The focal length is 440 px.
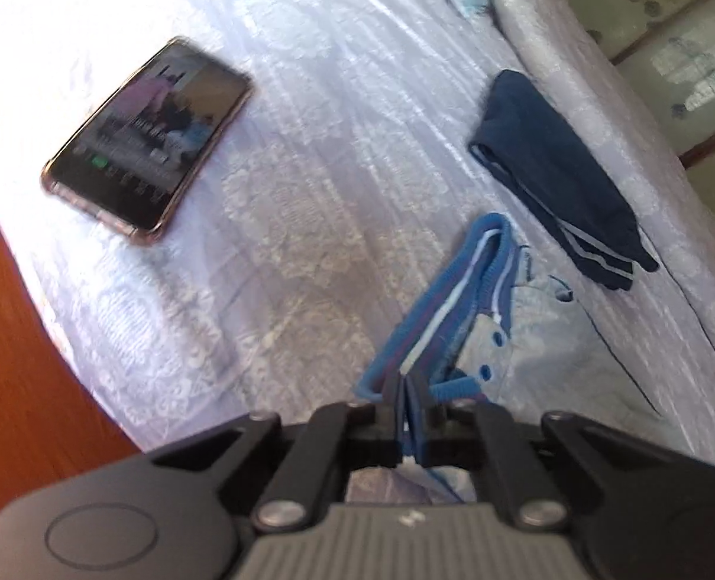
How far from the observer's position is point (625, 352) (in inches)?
20.32

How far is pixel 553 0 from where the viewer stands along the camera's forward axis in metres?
1.089

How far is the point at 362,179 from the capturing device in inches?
13.59

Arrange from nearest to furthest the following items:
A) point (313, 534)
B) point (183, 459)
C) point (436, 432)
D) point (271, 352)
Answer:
point (313, 534) → point (183, 459) → point (436, 432) → point (271, 352)

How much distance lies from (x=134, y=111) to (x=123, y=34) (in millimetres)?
101

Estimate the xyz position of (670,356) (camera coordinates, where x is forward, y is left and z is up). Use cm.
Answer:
(63.7, -55.1, -12.3)

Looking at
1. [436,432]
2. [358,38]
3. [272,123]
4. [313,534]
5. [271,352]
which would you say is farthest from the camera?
[358,38]

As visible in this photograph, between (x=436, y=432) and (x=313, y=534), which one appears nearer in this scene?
(x=313, y=534)

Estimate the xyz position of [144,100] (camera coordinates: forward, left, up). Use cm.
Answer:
(23.4, 13.6, 11.5)

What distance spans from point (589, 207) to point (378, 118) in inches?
13.06

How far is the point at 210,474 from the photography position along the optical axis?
0.237 ft

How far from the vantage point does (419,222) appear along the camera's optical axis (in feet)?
1.196

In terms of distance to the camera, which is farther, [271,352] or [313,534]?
[271,352]

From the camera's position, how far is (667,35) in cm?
150.0

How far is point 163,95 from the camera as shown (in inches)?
9.63

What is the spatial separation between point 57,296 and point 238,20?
29.9 cm

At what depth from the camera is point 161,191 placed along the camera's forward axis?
0.727 feet

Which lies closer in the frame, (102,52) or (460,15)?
(102,52)

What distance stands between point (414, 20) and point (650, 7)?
187.8 cm

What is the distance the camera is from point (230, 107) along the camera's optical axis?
10.91 inches

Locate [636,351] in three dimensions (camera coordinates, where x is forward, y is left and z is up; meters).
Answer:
(0.543, -0.397, -0.092)

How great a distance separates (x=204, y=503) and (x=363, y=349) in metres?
0.205

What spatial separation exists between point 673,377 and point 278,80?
2.409 ft
